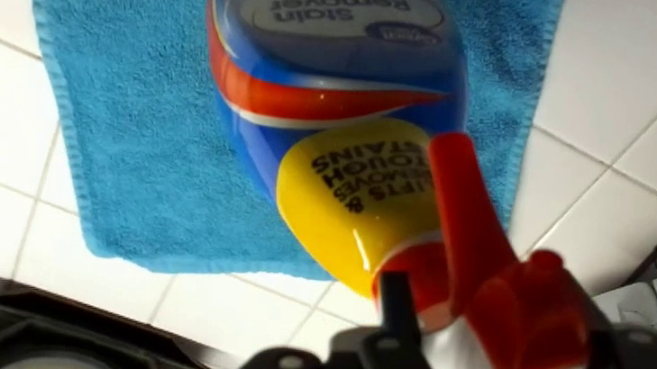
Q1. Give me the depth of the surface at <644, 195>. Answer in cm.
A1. About 44.8 cm

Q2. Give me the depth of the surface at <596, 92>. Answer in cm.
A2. About 40.6 cm

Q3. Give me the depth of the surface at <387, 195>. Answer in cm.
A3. About 20.4 cm

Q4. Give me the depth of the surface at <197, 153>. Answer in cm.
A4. About 45.0 cm

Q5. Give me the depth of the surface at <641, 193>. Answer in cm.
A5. About 44.8 cm

